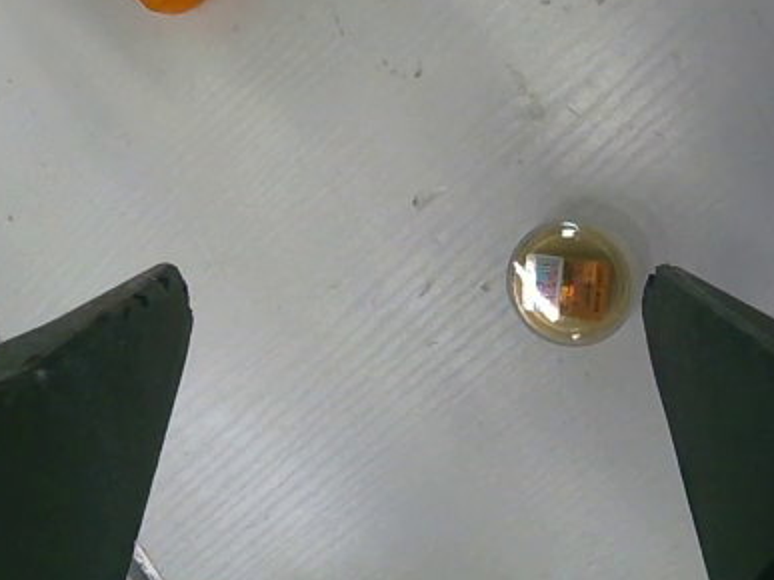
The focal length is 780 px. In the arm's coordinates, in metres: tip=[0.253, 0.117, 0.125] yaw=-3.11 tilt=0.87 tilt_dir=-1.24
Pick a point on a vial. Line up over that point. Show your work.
Vial: at (571, 273)
Going straight down, the gripper lands at: (529, 224)
Offset right in the image ≈ 0.015 m
Offset up in the image ≈ -0.012 m
Image right, in the arm's axes = (cos(yaw), sin(yaw)) = (cos(-3.11), sin(-3.11)) = (-1.000, -0.032)
Image up, in the arm's axes = (-sin(yaw), cos(yaw)) = (0.032, -1.000)
Move = offset right · image right + offset up · image up = 0.015 · (-1.000, -0.032) + (-0.012) · (0.032, -1.000) = (-0.015, 0.012) m
Target = tip + move = (0.253, 0.117) + (-0.015, 0.012) = (0.238, 0.129) m
Length of the move = √((-0.015)² + 0.012²) = 0.019 m
Lined up already (within 0.02 m)? 0.019 < 0.02, so yes
